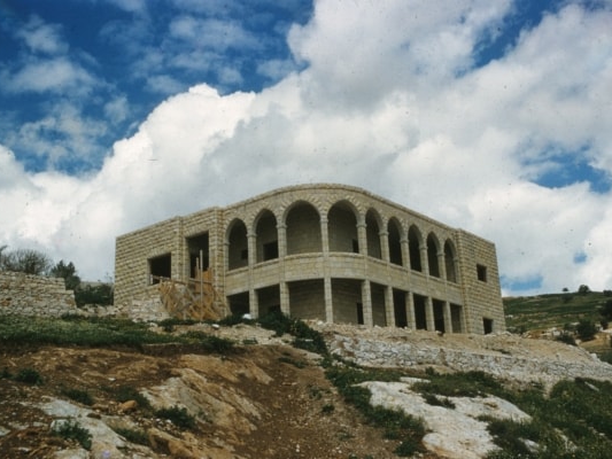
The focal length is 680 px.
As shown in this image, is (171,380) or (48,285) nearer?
(171,380)

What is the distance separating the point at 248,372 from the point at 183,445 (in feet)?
21.1

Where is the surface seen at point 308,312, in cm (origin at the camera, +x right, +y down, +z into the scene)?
(12, 421, 3463)

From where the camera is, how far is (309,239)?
119ft

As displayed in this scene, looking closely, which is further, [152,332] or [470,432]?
[152,332]

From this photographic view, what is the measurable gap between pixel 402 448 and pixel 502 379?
1213 centimetres

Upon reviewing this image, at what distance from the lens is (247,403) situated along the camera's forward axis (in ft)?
55.1

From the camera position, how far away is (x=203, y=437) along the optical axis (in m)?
13.9

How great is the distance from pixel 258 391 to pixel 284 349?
192 inches

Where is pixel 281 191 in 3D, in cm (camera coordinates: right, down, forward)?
(-122, -194, 3455)

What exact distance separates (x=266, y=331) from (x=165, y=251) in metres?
12.8

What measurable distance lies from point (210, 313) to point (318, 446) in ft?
62.3

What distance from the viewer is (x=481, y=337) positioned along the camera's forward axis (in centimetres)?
3400

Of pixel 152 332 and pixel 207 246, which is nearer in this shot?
pixel 152 332

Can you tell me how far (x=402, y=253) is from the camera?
122ft

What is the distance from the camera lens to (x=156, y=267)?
39064 millimetres

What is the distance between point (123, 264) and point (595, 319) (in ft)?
172

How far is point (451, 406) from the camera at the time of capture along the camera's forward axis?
60.3 ft

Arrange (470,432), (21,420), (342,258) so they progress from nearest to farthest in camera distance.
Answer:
1. (21,420)
2. (470,432)
3. (342,258)

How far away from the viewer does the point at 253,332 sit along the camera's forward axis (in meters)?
25.7

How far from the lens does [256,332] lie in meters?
25.8

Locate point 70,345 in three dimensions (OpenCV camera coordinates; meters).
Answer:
(-5.92, 2.93, 17.28)

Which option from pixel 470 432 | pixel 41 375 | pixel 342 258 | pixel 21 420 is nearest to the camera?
pixel 21 420
